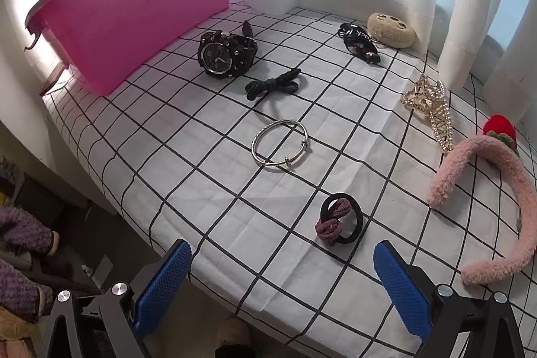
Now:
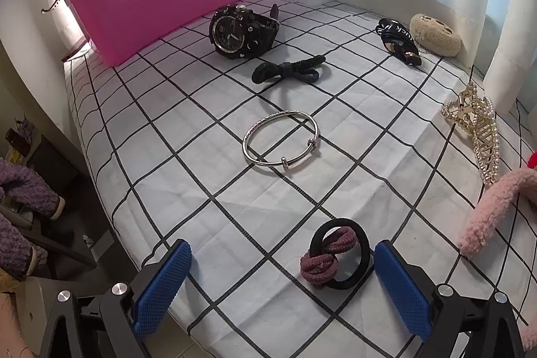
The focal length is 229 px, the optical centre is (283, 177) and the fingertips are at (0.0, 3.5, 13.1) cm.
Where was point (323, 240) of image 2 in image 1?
[328, 210]
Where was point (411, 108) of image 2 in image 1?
[376, 102]
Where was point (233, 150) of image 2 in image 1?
[244, 157]
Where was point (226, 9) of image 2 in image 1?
[213, 37]
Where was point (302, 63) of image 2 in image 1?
[283, 77]
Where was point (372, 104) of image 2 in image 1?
[344, 104]
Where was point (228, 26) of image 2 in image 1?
[215, 51]
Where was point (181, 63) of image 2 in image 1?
[175, 87]
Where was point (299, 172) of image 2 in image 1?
[299, 166]
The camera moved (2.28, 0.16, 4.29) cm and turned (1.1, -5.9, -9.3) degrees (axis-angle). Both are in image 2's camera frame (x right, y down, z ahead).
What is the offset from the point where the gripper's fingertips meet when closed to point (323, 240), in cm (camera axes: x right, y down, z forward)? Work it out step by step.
Match in image 1: (328, 210)
Lens distortion: small
With the camera's turn undone = (328, 210) rotated by (-1.1, 5.9, 9.3) degrees = (347, 224)
Shift in x = 347 - 323 = 24 px
Pixels from centre = 347 - 283 = 64 px
Depth = (focal length × move right - pixels from centre × move ahead) / shift = (229 × 2.28 - 64 × 4.29) / 24 = (522.12 - 274.56) / 24 = 247.56 / 24 = 10.3 cm
Right of the camera ≈ 1.9 cm
Down from the camera ≈ 3.0 cm
Offset = (right, down, depth) - fingertips = (1.9, 3.0, 10.3) - (0.0, 3.5, 13.1) = (1.9, -0.5, -2.8) cm
Between the fingers? maybe
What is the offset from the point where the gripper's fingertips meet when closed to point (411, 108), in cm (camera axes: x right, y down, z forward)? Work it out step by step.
Match in image 1: (376, 102)
Lens distortion: too large to triangulate
Depth ≈ 16.3 cm
Right of the camera ≈ 10.7 cm
Down from the camera ≈ -5.7 cm
Offset = (right, down, depth) - fingertips = (10.7, -5.7, 16.3) - (0.0, 3.5, 13.1) = (10.7, -9.2, 3.2) cm
Between the fingers? no
